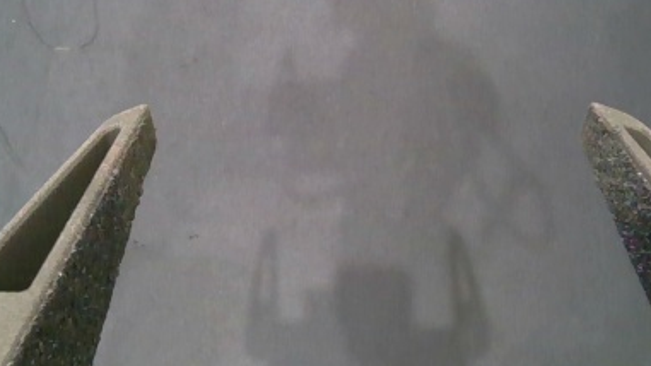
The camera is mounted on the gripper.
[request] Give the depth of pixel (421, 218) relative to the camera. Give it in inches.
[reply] About 12.8 inches.
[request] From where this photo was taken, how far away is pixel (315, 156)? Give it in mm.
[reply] About 332 millimetres.
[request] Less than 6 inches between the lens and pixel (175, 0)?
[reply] No.
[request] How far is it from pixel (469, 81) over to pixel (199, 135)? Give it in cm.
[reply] About 16.7 centimetres.
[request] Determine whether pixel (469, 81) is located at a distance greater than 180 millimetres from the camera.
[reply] Yes.
